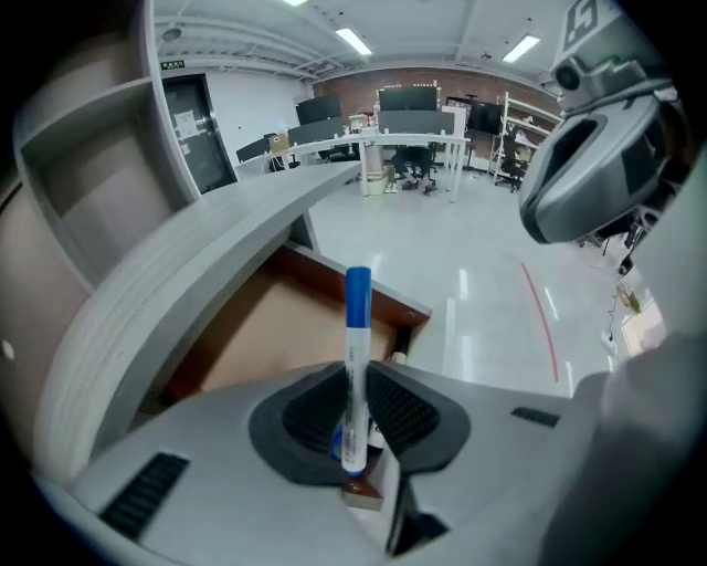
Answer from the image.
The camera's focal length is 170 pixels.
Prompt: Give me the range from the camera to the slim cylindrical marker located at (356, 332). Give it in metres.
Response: 0.106 metres

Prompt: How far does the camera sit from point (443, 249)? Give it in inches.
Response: 47.3 inches

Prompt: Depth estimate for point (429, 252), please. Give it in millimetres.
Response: 1196 millimetres

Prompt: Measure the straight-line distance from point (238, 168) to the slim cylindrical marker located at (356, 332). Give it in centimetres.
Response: 278.0 centimetres

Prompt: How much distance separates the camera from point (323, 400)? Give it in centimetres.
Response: 7.9 centimetres

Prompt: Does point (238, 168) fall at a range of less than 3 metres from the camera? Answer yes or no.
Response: yes

